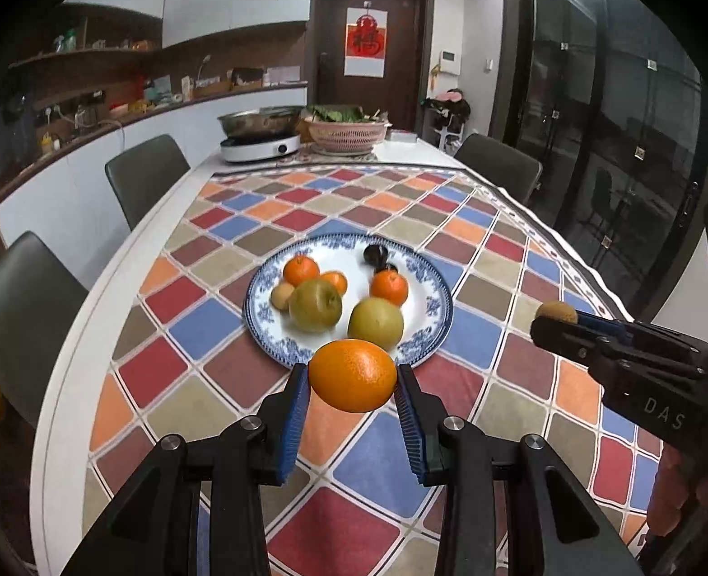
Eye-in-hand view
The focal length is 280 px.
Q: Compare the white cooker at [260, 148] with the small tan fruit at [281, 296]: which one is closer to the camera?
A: the small tan fruit
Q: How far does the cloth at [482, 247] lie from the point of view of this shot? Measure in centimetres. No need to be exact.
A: 40 centimetres
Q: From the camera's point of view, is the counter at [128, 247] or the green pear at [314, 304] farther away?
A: the counter
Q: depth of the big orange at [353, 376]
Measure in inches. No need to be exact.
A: 4 inches
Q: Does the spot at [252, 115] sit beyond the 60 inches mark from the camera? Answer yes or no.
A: no
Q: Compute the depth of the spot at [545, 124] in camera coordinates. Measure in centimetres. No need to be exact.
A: 120 centimetres
